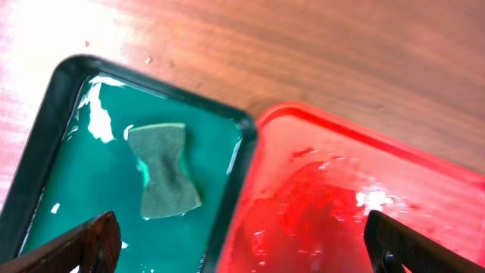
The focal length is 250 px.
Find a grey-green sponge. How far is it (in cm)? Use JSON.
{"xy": [164, 171], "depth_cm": 23.2}
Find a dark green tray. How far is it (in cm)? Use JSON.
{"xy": [45, 152], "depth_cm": 21.9}
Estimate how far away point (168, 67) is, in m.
0.259
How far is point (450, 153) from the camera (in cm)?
35.0
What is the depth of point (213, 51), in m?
0.269
